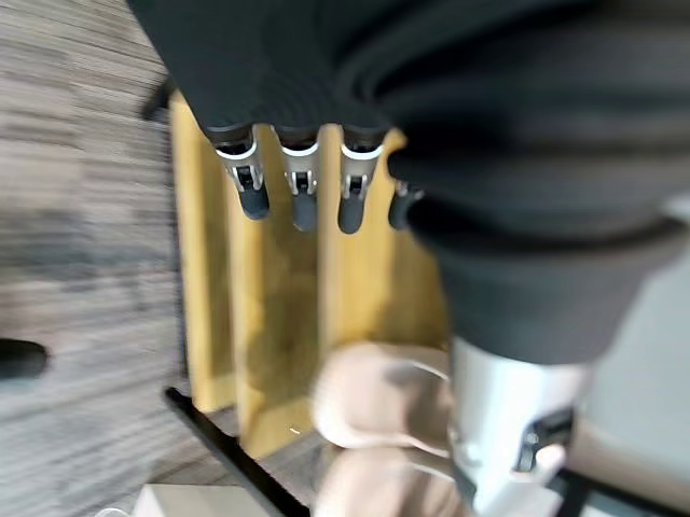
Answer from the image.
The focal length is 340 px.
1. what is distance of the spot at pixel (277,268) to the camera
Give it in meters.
approx. 0.477m
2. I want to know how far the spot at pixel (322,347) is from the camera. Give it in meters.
approx. 0.330m
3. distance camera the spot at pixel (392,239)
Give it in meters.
approx. 0.393m
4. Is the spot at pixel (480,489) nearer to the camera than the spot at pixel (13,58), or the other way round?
the spot at pixel (480,489)
